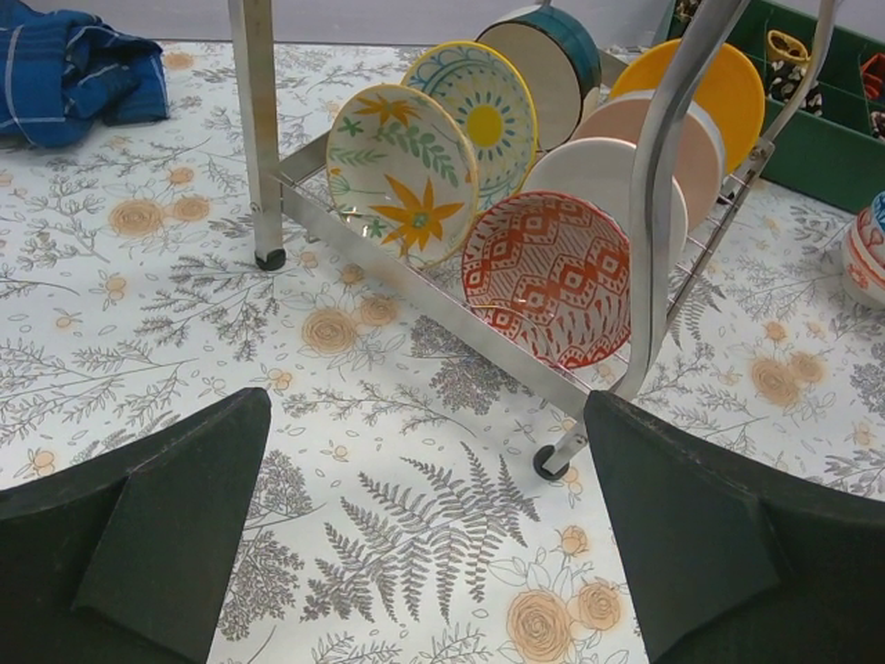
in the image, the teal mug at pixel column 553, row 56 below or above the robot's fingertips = Above
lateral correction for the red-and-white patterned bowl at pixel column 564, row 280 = Right
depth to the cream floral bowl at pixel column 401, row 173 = 15.7 inches
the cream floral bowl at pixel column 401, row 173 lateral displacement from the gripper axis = Left 0.9 inches
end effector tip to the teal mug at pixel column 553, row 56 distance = 14.0 inches
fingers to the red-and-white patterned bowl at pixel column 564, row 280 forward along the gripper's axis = 7.2 inches
